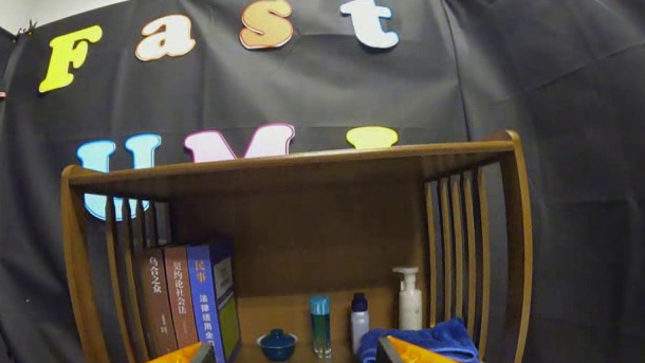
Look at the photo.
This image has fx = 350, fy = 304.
Depth reading at the point at (450, 97)? (Unit: centimetres) -> That's 122.1 centimeters.
Tell me how far it is between the point at (450, 97) and the blue towel near (438, 338). (Unit: centimetres) -> Around 103.2 centimeters.
Is the camera closer to the blue towel near (438, 338) than to the pump bottle near (409, 297)? -> Yes
Guess how far the dark-capped white bottle near (358, 321) is from the lens. (Unit: centimetres) -> About 56.5 centimeters from the camera.
Tell me the distance from the camera to the point at (470, 18). (Unit: centimetres) -> The point at (470, 18) sits about 125.9 centimeters away.
Now determine: the point at (557, 219) or the small blue bowl near (277, 344), which is farther from the camera? -> The point at (557, 219), it's more distant.
